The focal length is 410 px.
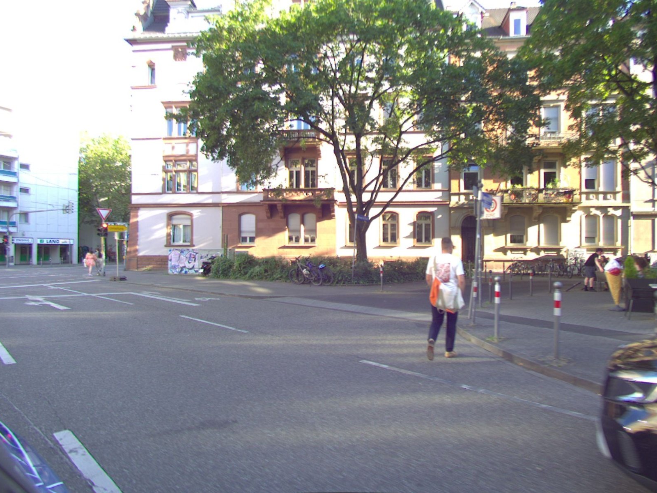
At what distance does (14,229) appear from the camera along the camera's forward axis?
48.0m

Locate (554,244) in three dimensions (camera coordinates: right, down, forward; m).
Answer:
(15.47, -0.15, 27.37)

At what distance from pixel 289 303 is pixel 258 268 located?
8129 mm

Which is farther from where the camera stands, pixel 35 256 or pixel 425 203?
pixel 35 256

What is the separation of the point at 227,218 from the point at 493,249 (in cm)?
1901

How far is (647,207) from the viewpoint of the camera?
86.7 feet

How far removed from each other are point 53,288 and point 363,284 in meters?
13.6

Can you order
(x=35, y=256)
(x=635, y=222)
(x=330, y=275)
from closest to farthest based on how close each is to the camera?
(x=330, y=275), (x=635, y=222), (x=35, y=256)

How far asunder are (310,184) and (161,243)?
1267cm

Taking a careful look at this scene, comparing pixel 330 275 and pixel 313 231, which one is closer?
pixel 330 275

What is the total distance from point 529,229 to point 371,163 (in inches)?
492

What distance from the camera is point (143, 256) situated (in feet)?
102

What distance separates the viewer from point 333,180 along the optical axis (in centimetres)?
2915

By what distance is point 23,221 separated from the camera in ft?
165

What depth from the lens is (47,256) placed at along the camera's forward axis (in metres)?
56.2

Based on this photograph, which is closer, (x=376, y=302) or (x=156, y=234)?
(x=376, y=302)

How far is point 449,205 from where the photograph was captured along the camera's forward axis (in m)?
28.1

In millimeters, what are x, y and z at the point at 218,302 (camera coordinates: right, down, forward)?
(-3591, 1769, 13619)

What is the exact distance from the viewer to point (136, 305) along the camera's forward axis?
12.5 metres

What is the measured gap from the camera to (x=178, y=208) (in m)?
30.9

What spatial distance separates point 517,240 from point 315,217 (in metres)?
14.2

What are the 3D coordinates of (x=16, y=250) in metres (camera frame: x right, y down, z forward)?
(-38.97, 0.51, 52.98)

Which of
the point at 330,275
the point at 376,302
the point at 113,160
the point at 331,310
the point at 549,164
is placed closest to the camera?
the point at 331,310
